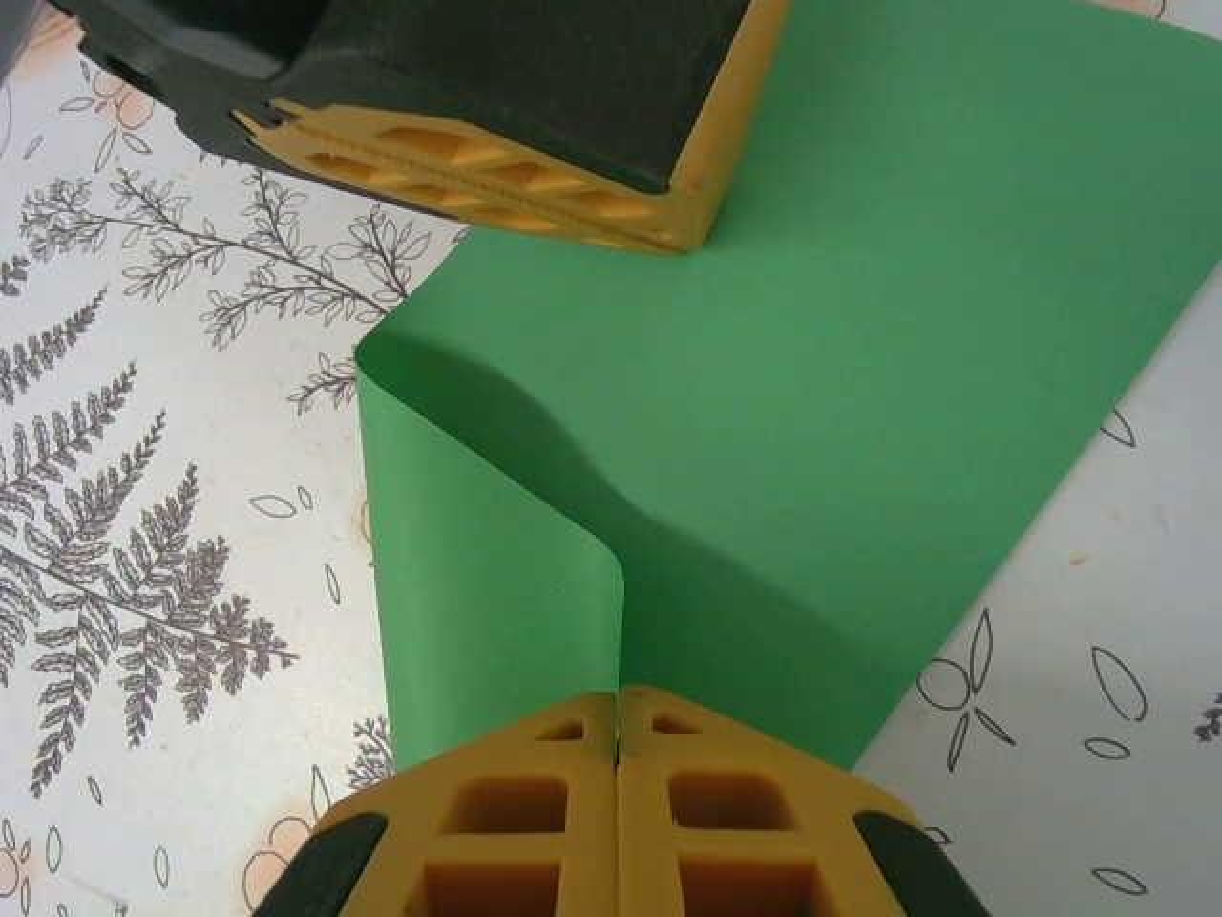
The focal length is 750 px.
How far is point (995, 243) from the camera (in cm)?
10.8
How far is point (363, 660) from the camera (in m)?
0.120
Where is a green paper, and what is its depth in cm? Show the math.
Position in the image: (808, 421)
Edges: (361, 383), (1129, 383)
Size in pixels = 1129 - 361 = 768 px
Actual size ~ 11.1 cm
Distance = focal length * actual size / size in pixels = 750 * 11.1 / 768 = 10.8 cm
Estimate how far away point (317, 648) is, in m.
0.122
